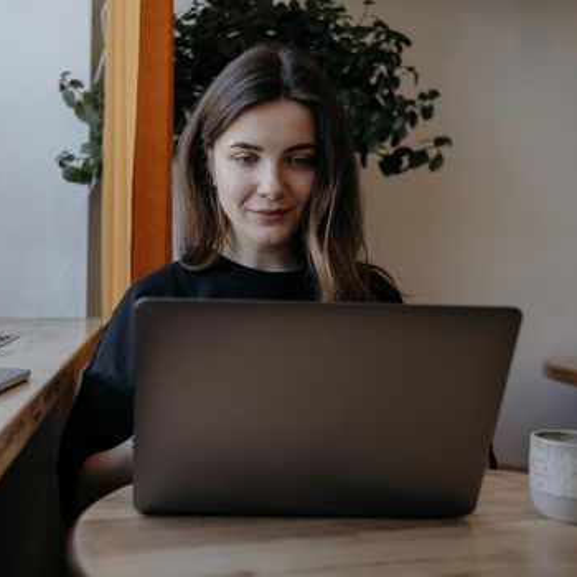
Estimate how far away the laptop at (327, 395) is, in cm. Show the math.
Edge pixels: (135, 400), (501, 410)
True size ≈ 28.7 cm
Size in pixels = sqrt((501 - 135)^2 + (410 - 400)^2) = 366 px
Focal length ≈ 730 px
Distance from the camera = focal length * true size / size in pixels = 730 * 28.7 / 366 = 57.2 cm
